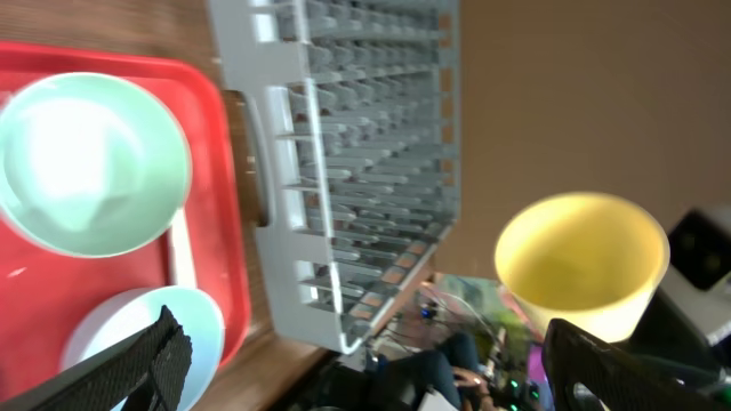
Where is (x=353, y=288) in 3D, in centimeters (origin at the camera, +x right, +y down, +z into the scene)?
(-2.0, 11.8, 53.6)

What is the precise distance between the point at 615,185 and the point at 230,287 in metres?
0.80

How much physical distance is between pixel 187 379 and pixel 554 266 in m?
0.31

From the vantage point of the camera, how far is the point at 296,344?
1.689 feet

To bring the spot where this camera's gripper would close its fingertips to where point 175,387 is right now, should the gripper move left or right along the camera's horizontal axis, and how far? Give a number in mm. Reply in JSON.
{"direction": "left", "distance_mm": 46}

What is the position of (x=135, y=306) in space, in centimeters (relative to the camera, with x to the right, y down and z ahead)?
(-17.3, 7.5, 27.5)

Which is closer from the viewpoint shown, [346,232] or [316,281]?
[316,281]

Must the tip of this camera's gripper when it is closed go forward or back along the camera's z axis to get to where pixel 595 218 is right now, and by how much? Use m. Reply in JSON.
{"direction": "forward", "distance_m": 0.101}

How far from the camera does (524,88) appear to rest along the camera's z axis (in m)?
0.81

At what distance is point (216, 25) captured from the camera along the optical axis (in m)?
0.35

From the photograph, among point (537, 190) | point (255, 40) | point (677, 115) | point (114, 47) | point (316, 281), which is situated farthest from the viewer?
point (537, 190)

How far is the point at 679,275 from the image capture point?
0.24 metres

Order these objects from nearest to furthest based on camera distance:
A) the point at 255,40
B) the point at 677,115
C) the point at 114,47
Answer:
the point at 114,47
the point at 255,40
the point at 677,115

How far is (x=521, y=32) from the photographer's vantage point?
78.5 centimetres

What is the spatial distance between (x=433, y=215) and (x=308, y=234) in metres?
0.45

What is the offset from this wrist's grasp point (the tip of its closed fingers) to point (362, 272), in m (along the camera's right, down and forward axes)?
(-0.006, 0.064, 0.459)

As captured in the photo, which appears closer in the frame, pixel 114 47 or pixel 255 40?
pixel 114 47

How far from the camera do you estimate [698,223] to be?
23.3 centimetres

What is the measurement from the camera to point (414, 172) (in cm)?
71.9

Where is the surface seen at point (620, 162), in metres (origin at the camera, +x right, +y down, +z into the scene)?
(0.536, -0.093, 0.776)

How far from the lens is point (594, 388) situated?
7.5 centimetres

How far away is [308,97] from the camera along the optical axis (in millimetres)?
337

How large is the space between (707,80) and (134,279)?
0.95 metres

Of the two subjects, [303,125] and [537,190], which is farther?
[537,190]

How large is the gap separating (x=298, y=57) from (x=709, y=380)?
0.36m

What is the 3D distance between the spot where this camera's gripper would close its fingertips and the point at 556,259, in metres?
0.16

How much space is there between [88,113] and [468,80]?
77.0 centimetres
